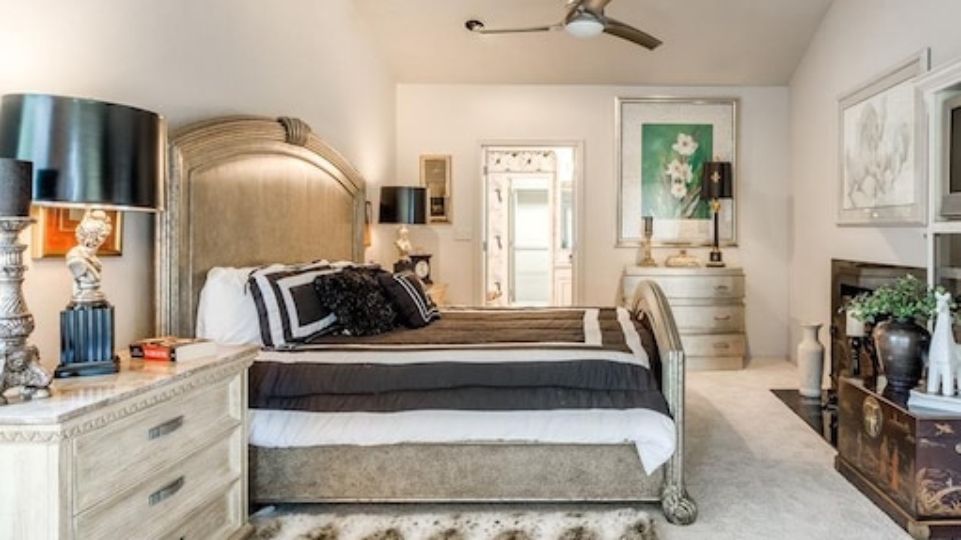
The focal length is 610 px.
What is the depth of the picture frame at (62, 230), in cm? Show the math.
Edge pixels: (30, 233), (123, 233)
Real span ≈ 31.9 cm
Apparent span = 123 − 30 = 93 px
Depth = focal length × real span / apparent span = 610 × 31.9 / 93 = 209.2 cm
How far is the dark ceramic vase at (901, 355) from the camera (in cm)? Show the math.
Edge pixels: (888, 318), (903, 401)
Real span ≈ 36.9 cm
Apparent span = √((903 − 888)² + (401 − 318)²) = 84 px
Depth = focal length × real span / apparent span = 610 × 36.9 / 84 = 268.0 cm
